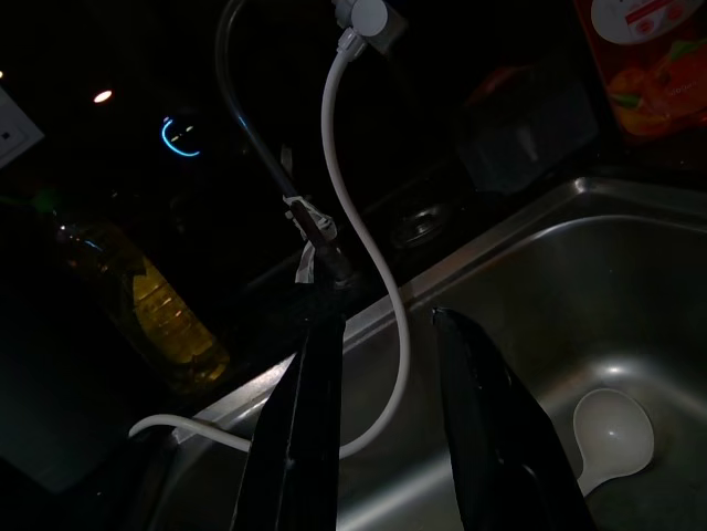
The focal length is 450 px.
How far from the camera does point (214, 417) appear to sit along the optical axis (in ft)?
1.499

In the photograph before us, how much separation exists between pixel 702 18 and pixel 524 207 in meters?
0.191

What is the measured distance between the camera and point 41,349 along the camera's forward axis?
43.9 centimetres

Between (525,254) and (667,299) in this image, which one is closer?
(667,299)

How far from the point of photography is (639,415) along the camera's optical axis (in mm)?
371

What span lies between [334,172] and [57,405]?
35.1 cm

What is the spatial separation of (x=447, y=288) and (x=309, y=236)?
14.2cm

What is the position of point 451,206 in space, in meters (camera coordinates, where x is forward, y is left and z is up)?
(0.493, -0.110, 0.057)

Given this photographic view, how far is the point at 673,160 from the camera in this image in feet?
1.150

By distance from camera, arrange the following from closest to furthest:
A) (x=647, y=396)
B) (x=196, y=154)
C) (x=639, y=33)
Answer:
(x=639, y=33) → (x=647, y=396) → (x=196, y=154)

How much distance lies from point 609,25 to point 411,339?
12.17 inches

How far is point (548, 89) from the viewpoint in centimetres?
43.0

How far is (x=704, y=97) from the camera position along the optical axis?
0.345 meters

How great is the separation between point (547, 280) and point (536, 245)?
3.8cm

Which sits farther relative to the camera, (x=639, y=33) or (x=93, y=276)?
(x=93, y=276)

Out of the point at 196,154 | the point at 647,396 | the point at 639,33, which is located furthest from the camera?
the point at 196,154

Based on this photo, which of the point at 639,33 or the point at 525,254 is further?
the point at 525,254

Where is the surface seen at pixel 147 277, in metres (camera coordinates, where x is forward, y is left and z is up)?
(0.460, 0.210, -0.019)

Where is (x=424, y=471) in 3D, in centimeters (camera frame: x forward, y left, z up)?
(45.7, -7.5, -21.9)

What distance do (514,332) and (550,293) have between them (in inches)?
2.06

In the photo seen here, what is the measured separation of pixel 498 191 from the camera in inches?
18.56

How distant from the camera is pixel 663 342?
0.396m

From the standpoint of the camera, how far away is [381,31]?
1.056 ft
